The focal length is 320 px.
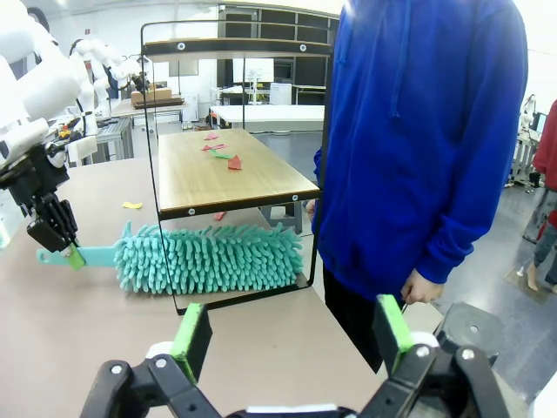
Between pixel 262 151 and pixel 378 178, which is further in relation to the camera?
pixel 262 151

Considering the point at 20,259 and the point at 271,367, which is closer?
the point at 271,367

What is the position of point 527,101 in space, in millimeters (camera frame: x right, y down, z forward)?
(3581, -1642, 3258)

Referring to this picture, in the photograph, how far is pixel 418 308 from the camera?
1.542 metres

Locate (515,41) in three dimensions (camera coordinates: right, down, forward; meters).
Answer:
(0.284, -0.209, 0.254)

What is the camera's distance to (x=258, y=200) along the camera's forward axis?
0.377m

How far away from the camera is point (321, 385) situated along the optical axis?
32.2 cm

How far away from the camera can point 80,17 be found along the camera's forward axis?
167.54 inches

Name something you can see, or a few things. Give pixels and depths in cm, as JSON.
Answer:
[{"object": "fluffy teal microfibre duster", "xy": [209, 259], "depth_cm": 44.4}, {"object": "blue hoodie", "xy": [418, 130], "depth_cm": 37.8}]

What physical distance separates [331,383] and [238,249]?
0.231 meters

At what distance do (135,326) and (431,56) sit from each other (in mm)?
525

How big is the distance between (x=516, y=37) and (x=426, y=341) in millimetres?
382

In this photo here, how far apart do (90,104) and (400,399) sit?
258.1cm

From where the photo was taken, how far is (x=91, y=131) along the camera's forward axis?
6.554 ft

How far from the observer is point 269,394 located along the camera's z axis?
31.0 centimetres

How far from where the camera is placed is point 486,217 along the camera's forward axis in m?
0.362

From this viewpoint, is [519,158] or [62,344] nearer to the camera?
[62,344]

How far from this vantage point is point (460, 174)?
14.72 inches
